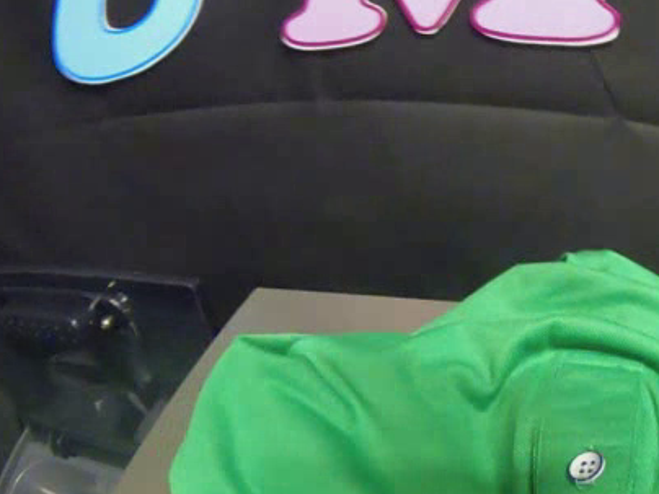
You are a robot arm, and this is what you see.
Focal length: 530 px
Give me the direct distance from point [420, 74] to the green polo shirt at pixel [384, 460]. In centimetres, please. In the real scene, point [420, 74] and the green polo shirt at pixel [384, 460] are separated by 49.3 cm, point to point.
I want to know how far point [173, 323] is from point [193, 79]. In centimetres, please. Point [173, 323] and point [193, 79] sit about 40.6 cm from each other.
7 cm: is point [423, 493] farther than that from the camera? Yes.
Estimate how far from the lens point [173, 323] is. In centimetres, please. The range from the camera to point [173, 323] is 35.8 cm.
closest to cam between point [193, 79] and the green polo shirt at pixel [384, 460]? Between point [193, 79] and the green polo shirt at pixel [384, 460], the one that comes first in depth is the green polo shirt at pixel [384, 460].
